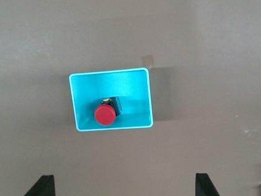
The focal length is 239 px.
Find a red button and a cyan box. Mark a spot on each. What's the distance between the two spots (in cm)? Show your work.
Red button: at (105, 115), depth ≈ 43.2 cm
Cyan box: at (76, 104), depth ≈ 44.4 cm
Offset across the image ≈ 5.9 cm
Depth offset = 44.4 - 43.2 = 1.2 cm
Straight-line distance = sqrt(offset across the image^2 + depth offset^2) = sqrt(5.9^2 + 1.2^2) = 6.0 cm
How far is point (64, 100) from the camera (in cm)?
51.8
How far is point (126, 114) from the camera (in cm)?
50.8
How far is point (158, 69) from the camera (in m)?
0.488
